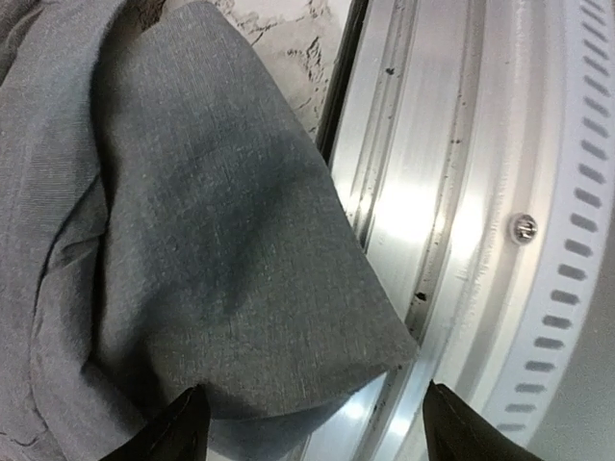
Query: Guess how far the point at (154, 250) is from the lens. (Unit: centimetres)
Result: Around 9.6 centimetres.
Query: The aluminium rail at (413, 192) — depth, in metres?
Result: Around 0.104 metres.
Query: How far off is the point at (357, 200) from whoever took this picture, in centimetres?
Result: Around 10.6 centimetres.
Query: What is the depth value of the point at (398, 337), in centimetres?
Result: Around 10.0 centimetres.
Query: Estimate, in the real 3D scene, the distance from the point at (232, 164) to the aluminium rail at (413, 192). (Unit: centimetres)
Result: Around 6.0 centimetres.
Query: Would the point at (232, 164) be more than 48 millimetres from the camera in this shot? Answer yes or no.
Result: Yes.
